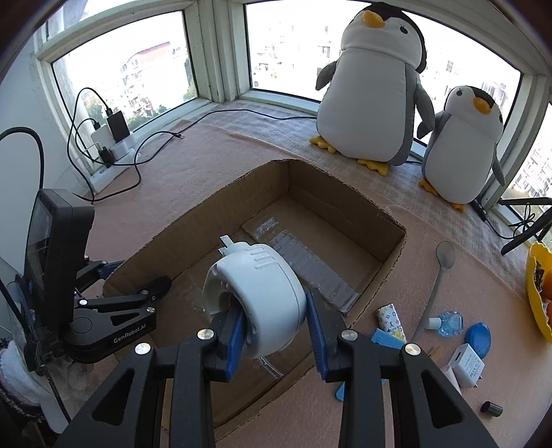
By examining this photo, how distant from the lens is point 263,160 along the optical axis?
0.33 m

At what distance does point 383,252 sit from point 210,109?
1.819ft

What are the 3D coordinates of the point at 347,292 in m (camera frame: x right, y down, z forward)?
(0.071, 0.053, 0.203)

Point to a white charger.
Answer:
(467, 369)

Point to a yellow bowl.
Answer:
(535, 295)

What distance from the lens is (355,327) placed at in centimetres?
18.7

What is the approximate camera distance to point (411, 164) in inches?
13.37

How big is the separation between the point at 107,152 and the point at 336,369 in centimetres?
49.4

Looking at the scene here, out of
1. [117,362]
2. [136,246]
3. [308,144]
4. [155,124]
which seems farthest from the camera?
[155,124]

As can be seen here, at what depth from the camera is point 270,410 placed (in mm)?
146

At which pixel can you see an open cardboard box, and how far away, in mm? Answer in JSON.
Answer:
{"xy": [327, 193], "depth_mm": 231}

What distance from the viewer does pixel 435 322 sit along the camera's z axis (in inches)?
6.71

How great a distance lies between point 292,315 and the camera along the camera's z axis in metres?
0.10

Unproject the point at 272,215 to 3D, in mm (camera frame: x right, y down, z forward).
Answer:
(-5, -29, 261)

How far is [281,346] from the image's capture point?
104 mm

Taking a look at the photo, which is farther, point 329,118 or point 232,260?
point 329,118

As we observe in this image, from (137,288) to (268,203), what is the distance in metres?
0.19

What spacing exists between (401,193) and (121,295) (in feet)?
1.31

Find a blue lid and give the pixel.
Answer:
(477, 339)

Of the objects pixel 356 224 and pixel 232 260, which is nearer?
pixel 232 260

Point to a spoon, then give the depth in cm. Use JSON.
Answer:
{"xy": [438, 275], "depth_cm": 21.1}

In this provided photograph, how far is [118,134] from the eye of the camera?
32.3 centimetres
